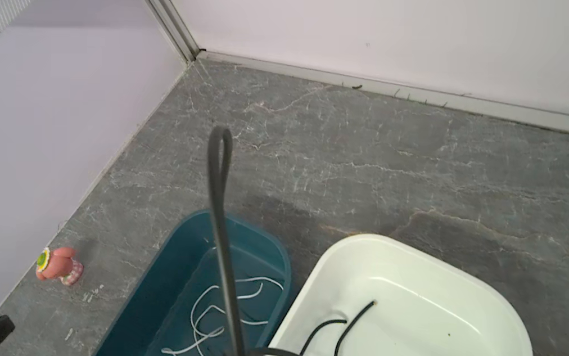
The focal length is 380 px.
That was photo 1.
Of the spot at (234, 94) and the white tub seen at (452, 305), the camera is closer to the white tub seen at (452, 305).
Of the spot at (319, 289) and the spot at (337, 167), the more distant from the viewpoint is the spot at (337, 167).
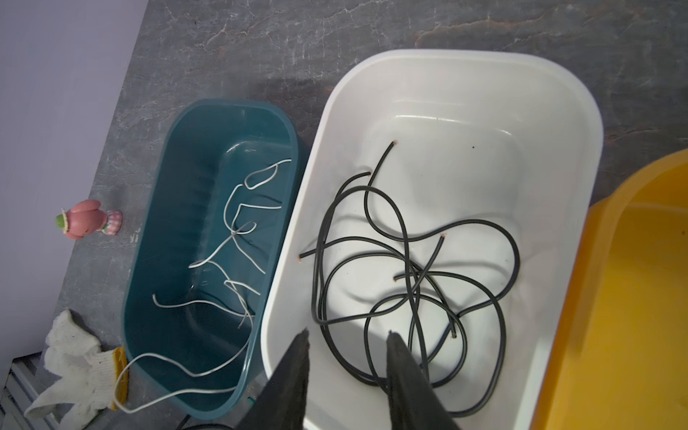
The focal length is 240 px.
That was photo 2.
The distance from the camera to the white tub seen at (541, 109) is 14.9 centimeters.
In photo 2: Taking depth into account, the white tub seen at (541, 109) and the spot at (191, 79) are 41.8 centimeters apart.
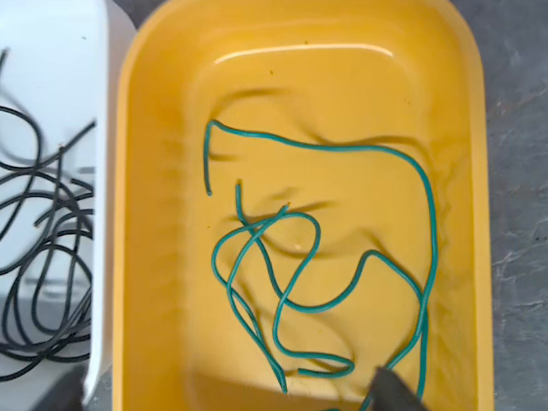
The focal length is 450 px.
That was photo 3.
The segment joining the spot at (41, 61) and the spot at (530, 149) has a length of 30.1 centimeters.
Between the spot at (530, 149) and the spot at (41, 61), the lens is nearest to the spot at (530, 149).
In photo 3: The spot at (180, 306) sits 27.4 centimeters from the camera.
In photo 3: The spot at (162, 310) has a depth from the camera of 25.7 centimeters.
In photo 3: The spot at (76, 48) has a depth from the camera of 28.3 centimeters.
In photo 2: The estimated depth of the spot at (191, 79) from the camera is 35.1 centimeters.
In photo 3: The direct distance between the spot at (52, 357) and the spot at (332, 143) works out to 21.2 centimeters.
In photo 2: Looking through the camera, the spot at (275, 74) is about 29.1 centimeters away.
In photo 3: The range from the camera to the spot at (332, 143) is 25.9 centimeters.
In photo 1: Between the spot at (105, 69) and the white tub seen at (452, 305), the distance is 63.0 centimeters.
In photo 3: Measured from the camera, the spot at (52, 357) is 28.5 centimeters away.
